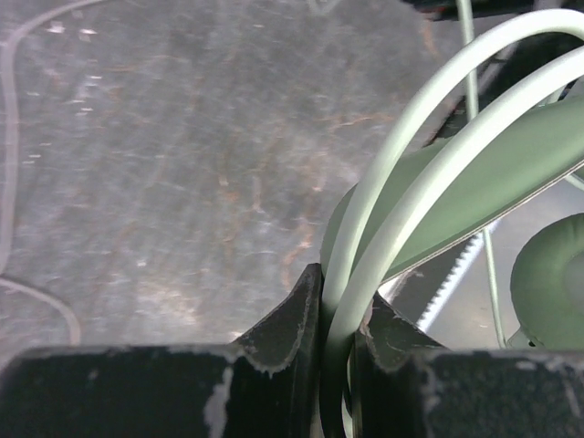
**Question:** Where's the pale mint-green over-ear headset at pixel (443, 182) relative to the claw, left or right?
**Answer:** The answer is right.

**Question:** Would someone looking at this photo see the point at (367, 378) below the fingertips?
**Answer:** Yes.

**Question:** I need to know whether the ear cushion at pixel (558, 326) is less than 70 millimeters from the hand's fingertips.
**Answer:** No.

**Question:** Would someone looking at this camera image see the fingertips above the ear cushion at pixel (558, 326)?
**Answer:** Yes.

